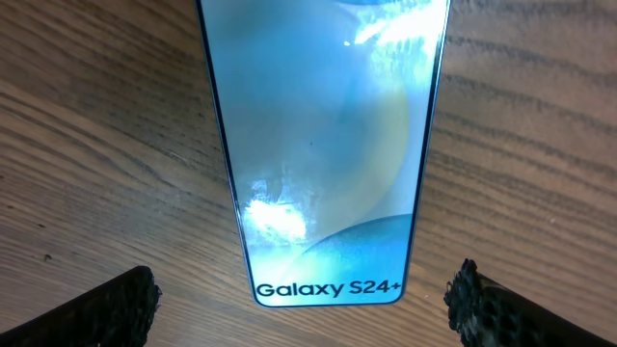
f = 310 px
Could you estimate how far the phone at pixel <324, 66> is from the fingertips of the gripper (millimetres)?
69 mm
